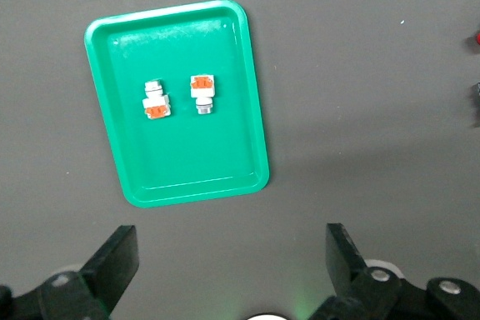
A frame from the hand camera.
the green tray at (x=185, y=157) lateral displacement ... Left by 0.114 meters.
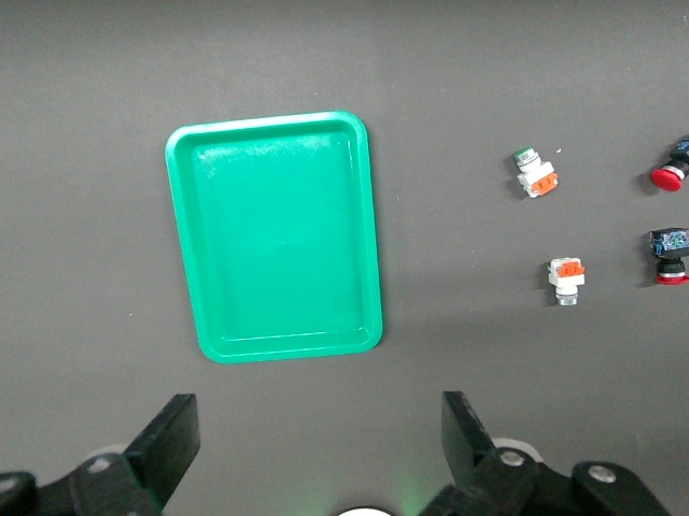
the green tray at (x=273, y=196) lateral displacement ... Left by 0.092 meters.
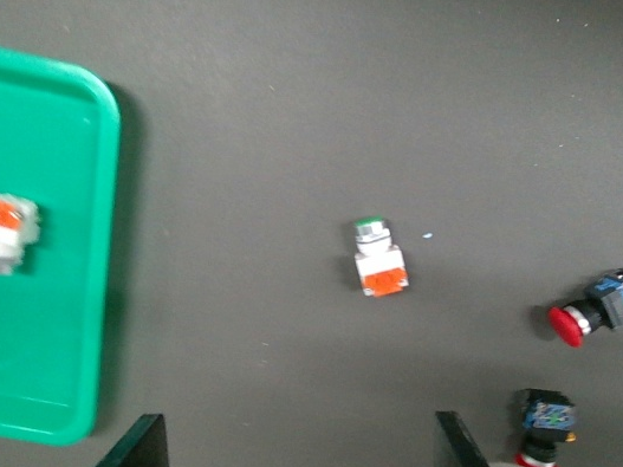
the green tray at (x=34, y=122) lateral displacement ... Left by 0.234 meters.
